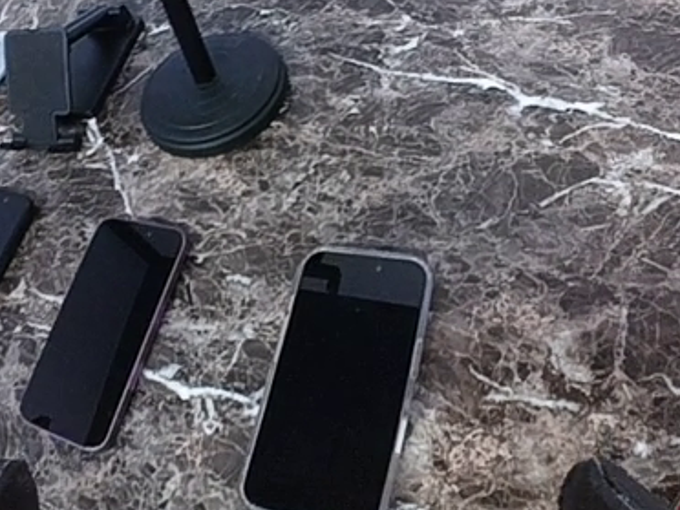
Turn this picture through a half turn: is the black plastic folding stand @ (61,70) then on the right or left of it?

right

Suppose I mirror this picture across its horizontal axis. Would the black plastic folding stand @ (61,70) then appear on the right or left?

left

